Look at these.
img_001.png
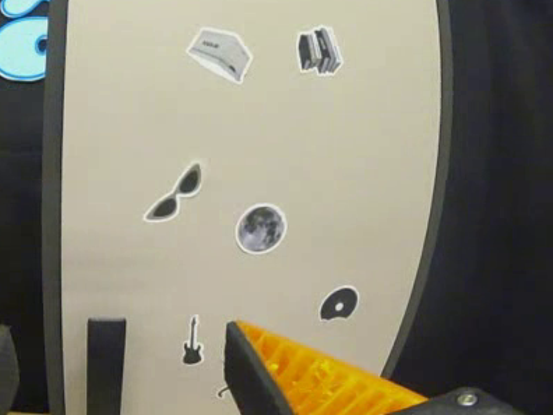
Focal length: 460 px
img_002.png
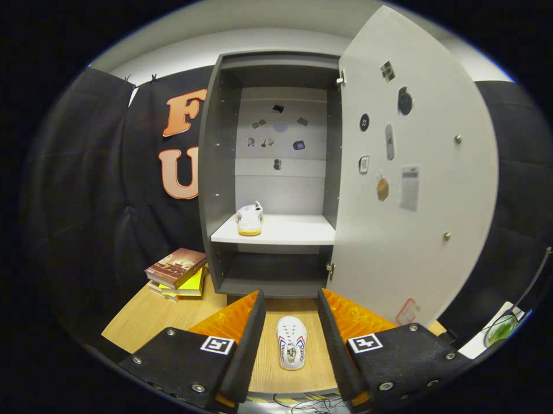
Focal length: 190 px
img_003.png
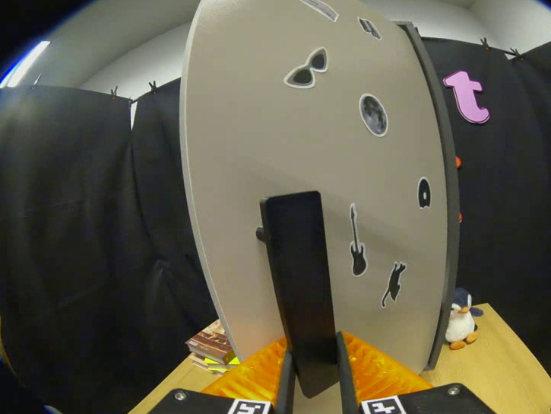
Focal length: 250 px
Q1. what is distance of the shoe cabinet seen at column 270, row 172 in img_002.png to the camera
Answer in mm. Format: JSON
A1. {"answer_mm": 692}

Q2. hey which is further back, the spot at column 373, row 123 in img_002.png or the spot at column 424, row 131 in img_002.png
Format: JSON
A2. {"answer": "spot at column 373, row 123 in img_002.png"}

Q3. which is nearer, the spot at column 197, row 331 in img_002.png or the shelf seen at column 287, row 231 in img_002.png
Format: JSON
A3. {"answer": "spot at column 197, row 331 in img_002.png"}

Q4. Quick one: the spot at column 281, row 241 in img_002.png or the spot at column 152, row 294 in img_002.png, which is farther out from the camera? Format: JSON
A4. {"answer": "spot at column 152, row 294 in img_002.png"}

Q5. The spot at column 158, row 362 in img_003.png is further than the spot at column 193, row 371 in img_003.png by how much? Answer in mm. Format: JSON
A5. {"answer_mm": 223}

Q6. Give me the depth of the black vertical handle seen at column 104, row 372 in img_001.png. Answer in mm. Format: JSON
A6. {"answer_mm": 367}

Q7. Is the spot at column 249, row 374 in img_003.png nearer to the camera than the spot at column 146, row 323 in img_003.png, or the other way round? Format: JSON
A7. {"answer": "spot at column 249, row 374 in img_003.png"}

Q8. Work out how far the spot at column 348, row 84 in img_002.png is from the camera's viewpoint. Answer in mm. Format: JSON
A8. {"answer_mm": 324}

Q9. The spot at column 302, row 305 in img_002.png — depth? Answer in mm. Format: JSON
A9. {"answer_mm": 534}

